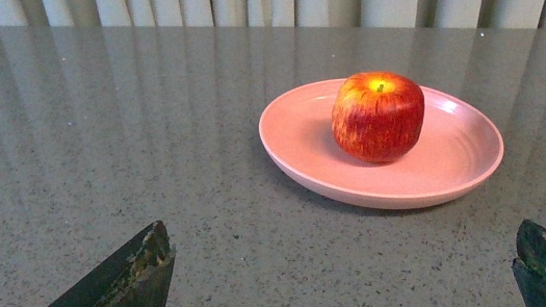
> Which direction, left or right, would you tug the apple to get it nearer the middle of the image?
left
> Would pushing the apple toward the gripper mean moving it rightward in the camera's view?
no
